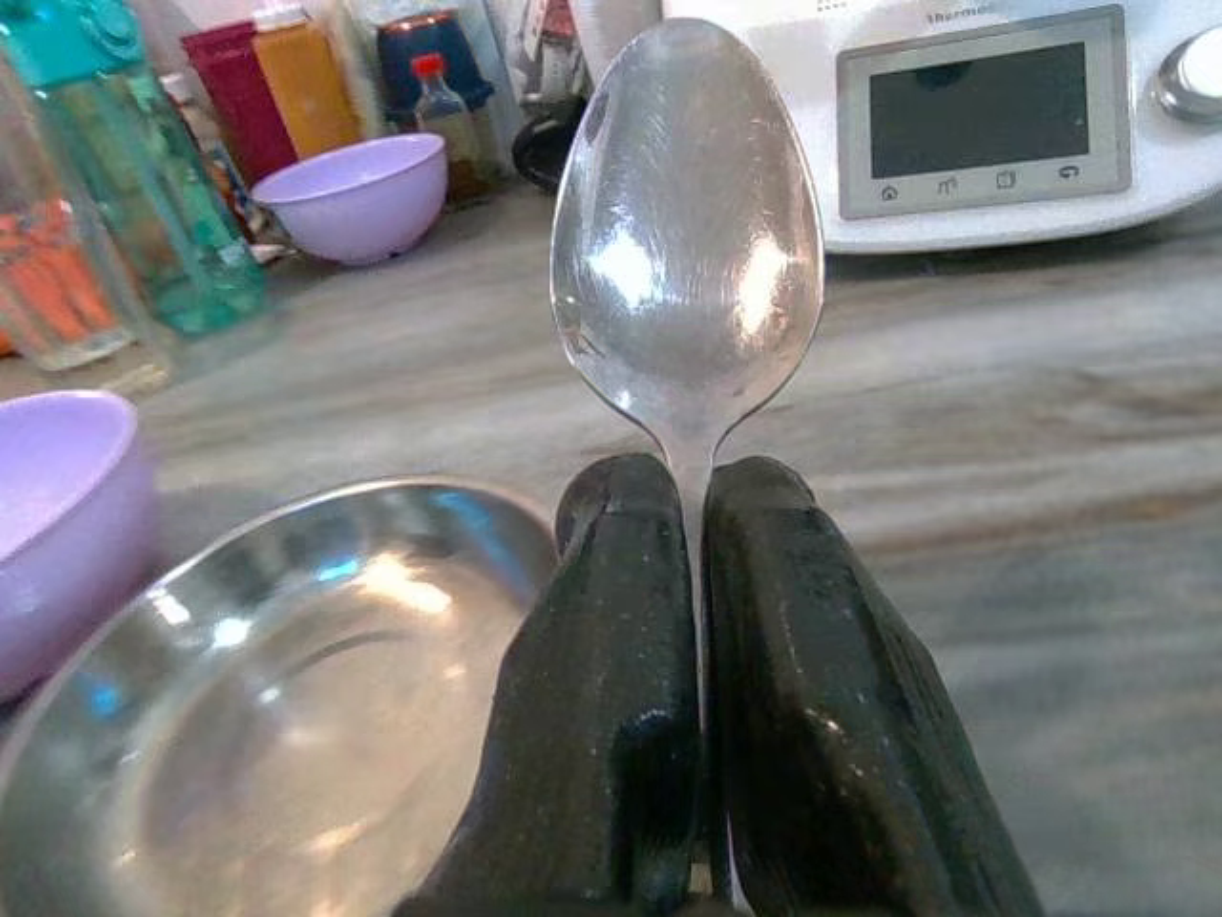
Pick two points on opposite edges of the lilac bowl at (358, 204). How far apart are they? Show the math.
True size ≈ 11.1 cm
Opposite edges: (287, 228), (445, 175)
Apparent size = √((445 − 287)² + (228 − 175)²) = 167 px
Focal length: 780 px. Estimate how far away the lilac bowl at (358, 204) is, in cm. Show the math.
Depth = focal length × true size ÷ apparent size = 780 × 11.1 ÷ 167 = 51.8 cm
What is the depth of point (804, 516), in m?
0.079
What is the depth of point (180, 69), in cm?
58.2
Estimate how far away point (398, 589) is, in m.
0.249
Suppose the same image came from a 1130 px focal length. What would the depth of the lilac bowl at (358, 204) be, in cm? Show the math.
Depth = focal length × true size ÷ apparent size = 1130 × 11.1 ÷ 167 = 75.1 cm
